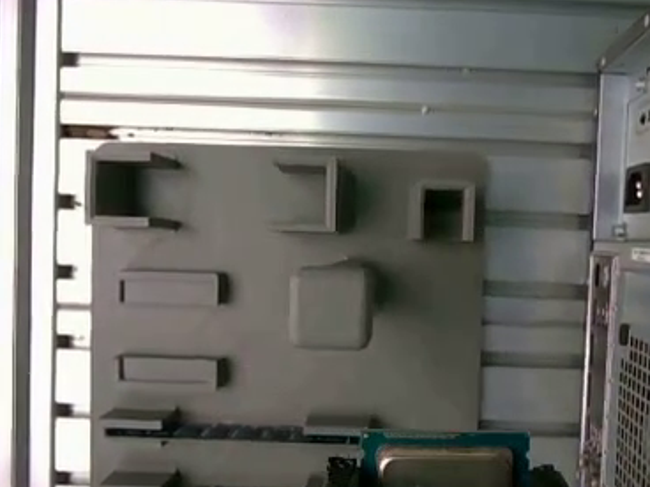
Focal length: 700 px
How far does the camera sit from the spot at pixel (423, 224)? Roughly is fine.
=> Around 0.37m.
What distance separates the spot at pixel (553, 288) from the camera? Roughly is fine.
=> Around 0.38m.
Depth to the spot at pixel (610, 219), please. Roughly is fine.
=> Around 0.37m.
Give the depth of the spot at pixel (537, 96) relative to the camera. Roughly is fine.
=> Around 0.38m.
